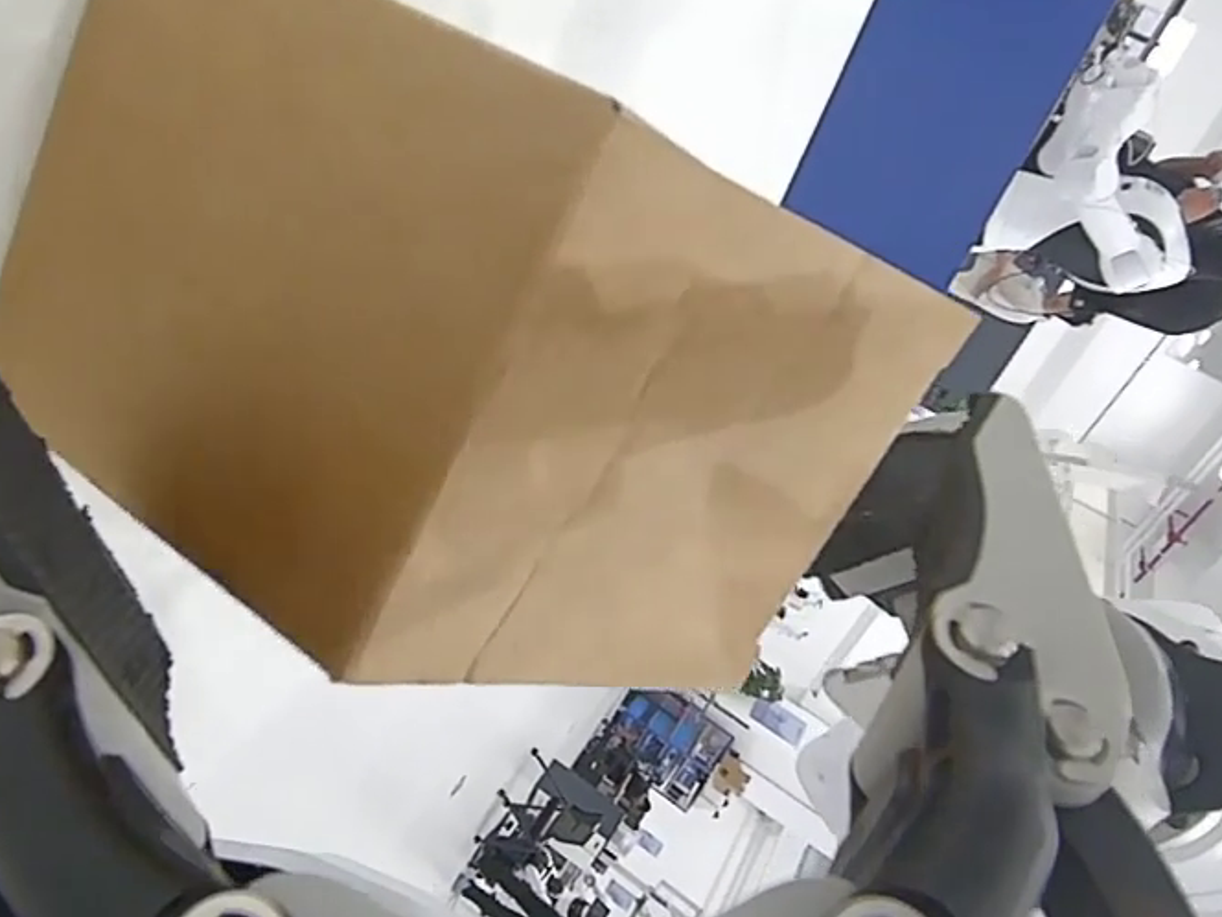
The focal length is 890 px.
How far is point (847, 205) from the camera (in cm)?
110.9
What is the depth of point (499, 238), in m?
0.10
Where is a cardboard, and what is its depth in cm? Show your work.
Location: (451, 365)
Edges: (256, 609), (565, 81)
Size in the image = sqrt((565 - 256)^2 + (609 - 81)^2) = 612 px
Real size: about 7.9 cm
Depth = focal length * real size / size in the image = 890 * 7.9 / 612 = 11.5 cm
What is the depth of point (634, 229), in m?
0.11
